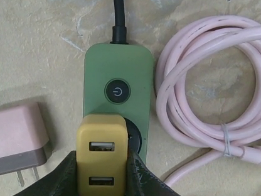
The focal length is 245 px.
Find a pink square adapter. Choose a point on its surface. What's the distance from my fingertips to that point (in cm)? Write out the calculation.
Where the fingertips would meet: at (104, 155), depth ≈ 14.8 cm
Pink square adapter: at (15, 137), depth ≈ 15.5 cm
Ahead = object depth - fingertip depth = 15.5 - 14.8 = 0.7 cm
Right of the fingertips ≈ -5.7 cm
Down from the fingertips ≈ -1.0 cm
Straight-line distance = √(ahead² + right² + down²) = √(0.7² + (-5.7)² + (-1.0)²) = 5.8 cm
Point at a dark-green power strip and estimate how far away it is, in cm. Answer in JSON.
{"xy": [119, 64], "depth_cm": 14.6}
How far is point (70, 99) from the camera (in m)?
0.18
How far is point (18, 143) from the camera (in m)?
0.16
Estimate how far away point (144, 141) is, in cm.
15.6
